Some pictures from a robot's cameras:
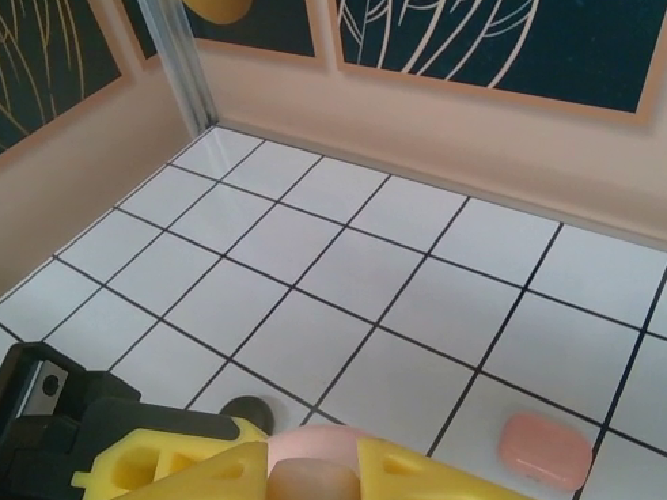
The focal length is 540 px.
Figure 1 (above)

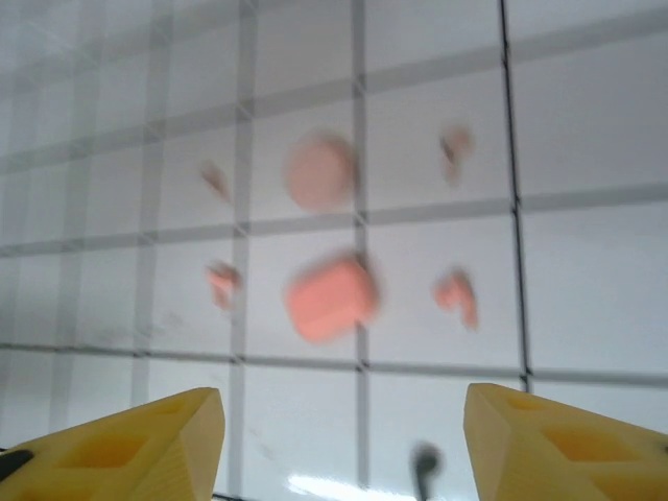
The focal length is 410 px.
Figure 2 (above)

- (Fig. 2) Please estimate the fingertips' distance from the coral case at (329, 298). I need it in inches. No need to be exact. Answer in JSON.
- {"result_in": 7}
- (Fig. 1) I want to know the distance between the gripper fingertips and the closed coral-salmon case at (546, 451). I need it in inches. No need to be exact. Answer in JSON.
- {"result_in": 13}
